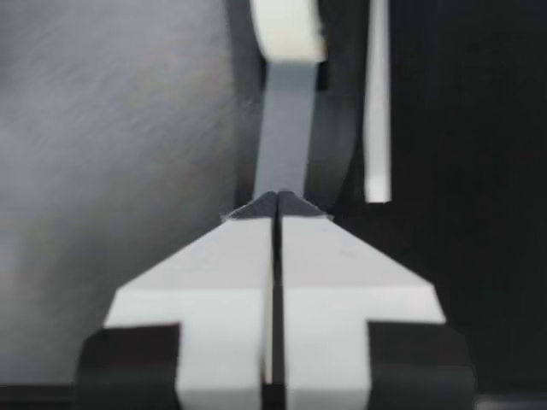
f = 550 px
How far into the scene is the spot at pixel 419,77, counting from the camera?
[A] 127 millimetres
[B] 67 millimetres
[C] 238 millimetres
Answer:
[C] 238 millimetres
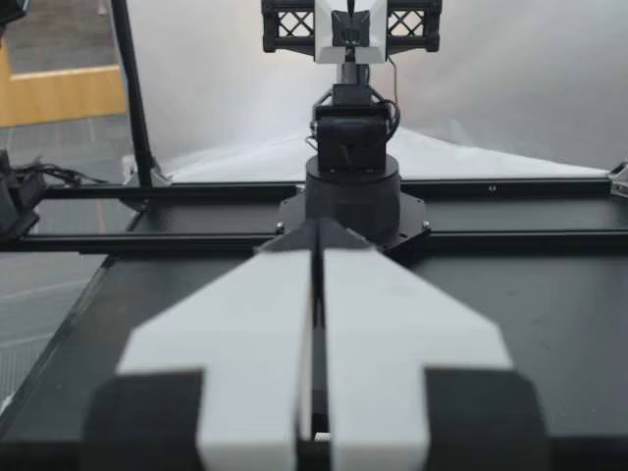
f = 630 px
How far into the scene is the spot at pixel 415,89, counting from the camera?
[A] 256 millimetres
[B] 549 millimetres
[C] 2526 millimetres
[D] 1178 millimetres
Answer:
[D] 1178 millimetres
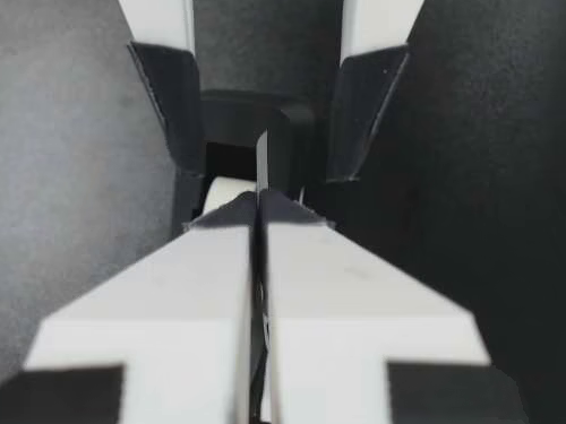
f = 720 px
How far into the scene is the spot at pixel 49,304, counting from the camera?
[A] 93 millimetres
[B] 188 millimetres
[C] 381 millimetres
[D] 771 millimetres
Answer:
[C] 381 millimetres
